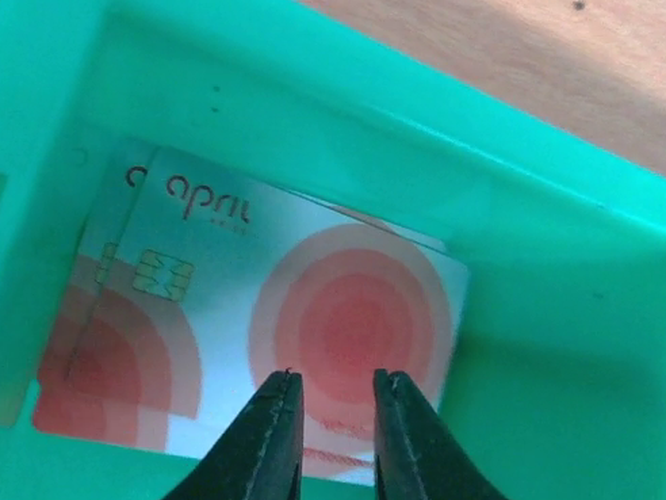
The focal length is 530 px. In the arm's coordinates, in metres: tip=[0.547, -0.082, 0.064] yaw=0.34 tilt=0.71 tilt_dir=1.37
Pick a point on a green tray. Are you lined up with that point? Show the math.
Green tray: at (608, 393)
Where the gripper would land if it went straight down: (289, 375)
Error right in the image ~ 0.049 m
Error up in the image ~ 0.002 m
Image right, in the arm's axes = (cos(yaw), sin(yaw)) = (cos(0.34), sin(0.34)) = (0.943, 0.333)
Image up, in the arm's axes = (-sin(yaw), cos(yaw)) = (-0.333, 0.943)
Move = error right * image right + error up * image up = 0.049 * (0.943, 0.333) + 0.002 * (-0.333, 0.943) = (0.046, 0.018) m
Target = tip + move = (0.547, -0.082) + (0.046, 0.018) = (0.593, -0.064) m
Distance to move = sqrt(0.046**2 + 0.018**2) = 0.049 m
Lined up (within 0.02 m)? 0.049 >= 0.02, so no
